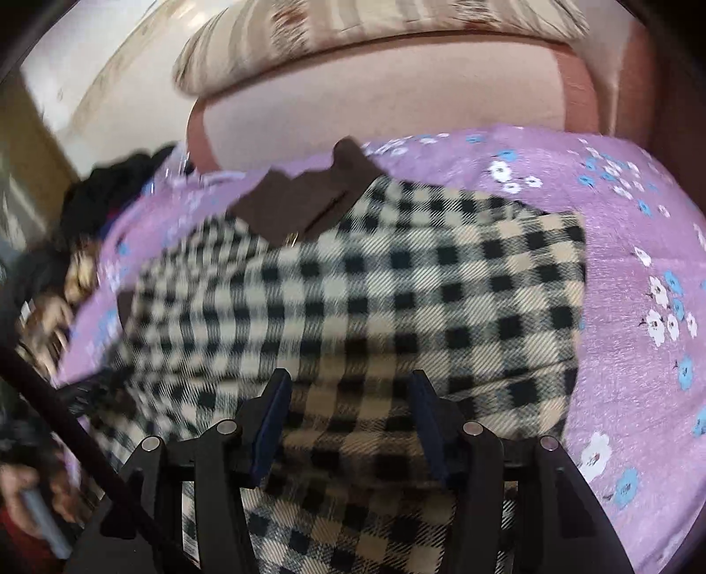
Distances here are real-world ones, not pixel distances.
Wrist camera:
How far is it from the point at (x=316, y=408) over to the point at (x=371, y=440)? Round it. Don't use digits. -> Four centimetres.
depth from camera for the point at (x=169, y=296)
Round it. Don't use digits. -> Twenty-three centimetres.
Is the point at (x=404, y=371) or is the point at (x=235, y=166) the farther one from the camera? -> The point at (x=235, y=166).
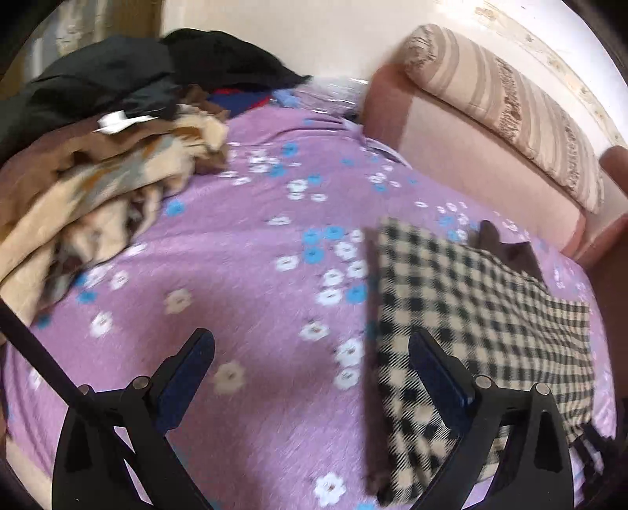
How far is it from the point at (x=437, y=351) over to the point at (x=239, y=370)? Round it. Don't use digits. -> Fourteen centimetres.
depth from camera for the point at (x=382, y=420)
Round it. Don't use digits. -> Sixteen centimetres.
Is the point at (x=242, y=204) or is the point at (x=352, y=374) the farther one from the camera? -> The point at (x=242, y=204).
